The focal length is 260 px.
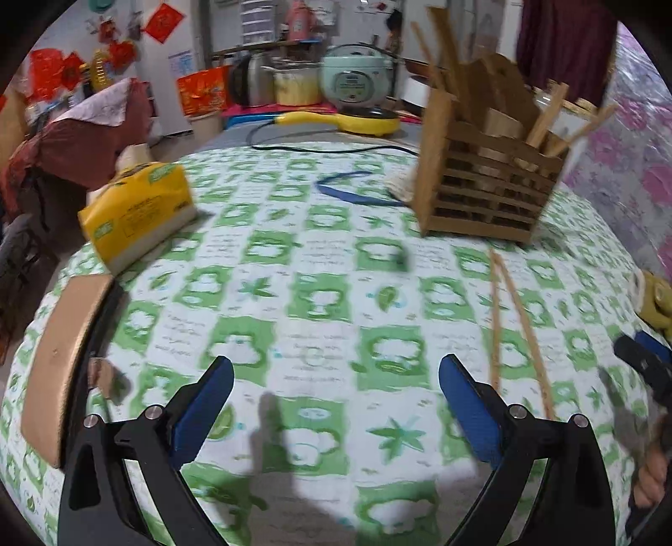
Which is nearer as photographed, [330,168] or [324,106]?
[330,168]

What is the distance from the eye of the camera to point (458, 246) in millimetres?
233

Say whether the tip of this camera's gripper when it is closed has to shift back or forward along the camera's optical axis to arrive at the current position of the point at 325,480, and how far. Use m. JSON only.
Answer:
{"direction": "back", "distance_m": 0.028}

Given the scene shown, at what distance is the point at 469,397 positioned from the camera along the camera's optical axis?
8.2cm

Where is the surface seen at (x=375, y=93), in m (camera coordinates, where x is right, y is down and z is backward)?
(0.116, -0.581, -0.616)

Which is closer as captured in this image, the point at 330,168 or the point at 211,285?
the point at 211,285

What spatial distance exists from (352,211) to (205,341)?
0.186 meters

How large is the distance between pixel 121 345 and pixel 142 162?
18.2 cm

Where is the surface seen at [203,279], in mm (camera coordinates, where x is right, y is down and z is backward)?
(-108, -6, -189)

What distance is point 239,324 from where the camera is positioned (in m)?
0.163

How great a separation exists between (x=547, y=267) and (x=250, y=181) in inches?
14.95

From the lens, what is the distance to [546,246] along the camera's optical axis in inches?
9.74

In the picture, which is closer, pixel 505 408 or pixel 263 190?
pixel 505 408

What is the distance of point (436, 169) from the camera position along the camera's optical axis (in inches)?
7.61

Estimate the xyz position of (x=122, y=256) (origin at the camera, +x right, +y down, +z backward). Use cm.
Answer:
(-19.9, -2.7, -17.6)

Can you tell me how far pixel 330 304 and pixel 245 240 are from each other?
10.4 cm

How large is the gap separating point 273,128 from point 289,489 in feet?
2.118

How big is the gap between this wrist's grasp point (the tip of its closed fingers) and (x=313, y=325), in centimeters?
4.0

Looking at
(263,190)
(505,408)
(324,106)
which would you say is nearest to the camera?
(505,408)

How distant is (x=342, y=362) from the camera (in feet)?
0.493

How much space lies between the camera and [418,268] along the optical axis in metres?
0.208

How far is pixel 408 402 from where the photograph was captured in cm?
13.4

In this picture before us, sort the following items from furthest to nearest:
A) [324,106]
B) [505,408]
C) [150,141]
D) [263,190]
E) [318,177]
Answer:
1. [150,141]
2. [324,106]
3. [318,177]
4. [263,190]
5. [505,408]

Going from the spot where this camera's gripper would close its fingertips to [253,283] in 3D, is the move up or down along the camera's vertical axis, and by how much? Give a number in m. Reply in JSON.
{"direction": "up", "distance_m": 0.037}

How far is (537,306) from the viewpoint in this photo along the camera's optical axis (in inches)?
7.31

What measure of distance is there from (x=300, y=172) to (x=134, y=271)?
242 millimetres

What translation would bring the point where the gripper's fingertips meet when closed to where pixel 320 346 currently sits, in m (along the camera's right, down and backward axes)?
(-0.010, 0.002, -0.026)
